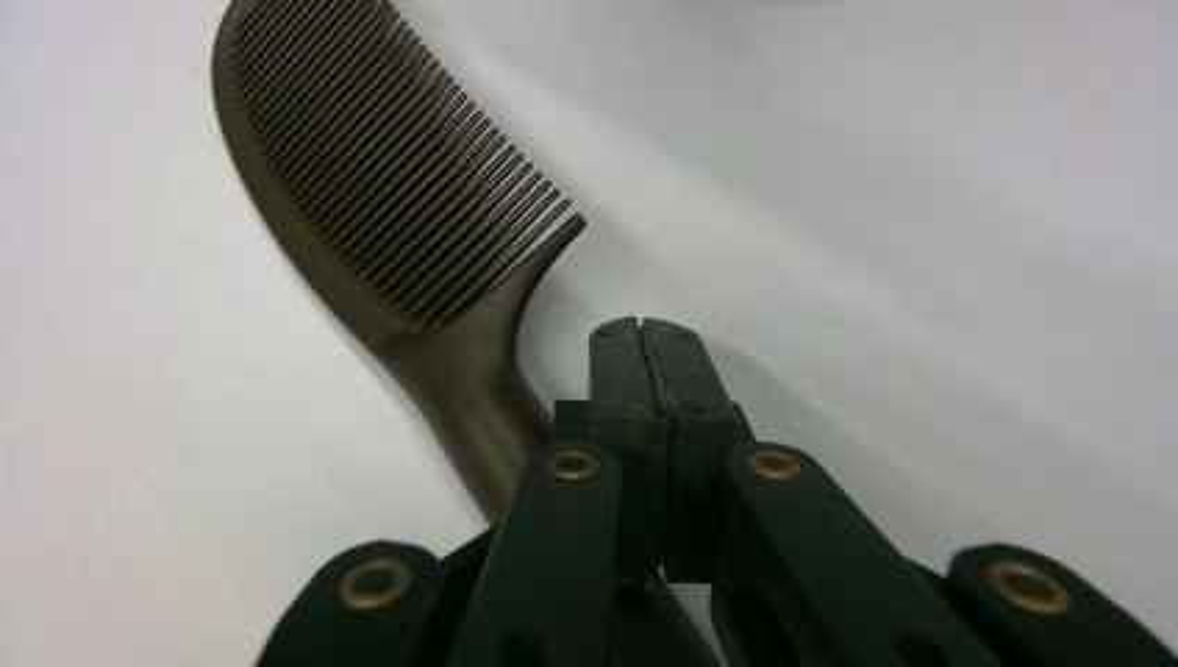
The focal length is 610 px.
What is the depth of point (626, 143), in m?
0.129
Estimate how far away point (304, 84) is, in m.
0.119
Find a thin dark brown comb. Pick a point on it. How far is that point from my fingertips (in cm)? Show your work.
Where the fingertips would meet: at (635, 367), depth ≈ 11.2 cm
Thin dark brown comb: at (426, 207), depth ≈ 10.0 cm
Forward = object depth - fingertip depth = 10.0 - 11.2 = -1.2 cm
Right of the fingertips ≈ -3.6 cm
Down from the fingertips ≈ -2.7 cm
Distance = √(forward² + right² + down²) = √((-1.2)² + (-3.6)² + (-2.7)²) = 4.7 cm
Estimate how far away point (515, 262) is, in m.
0.095
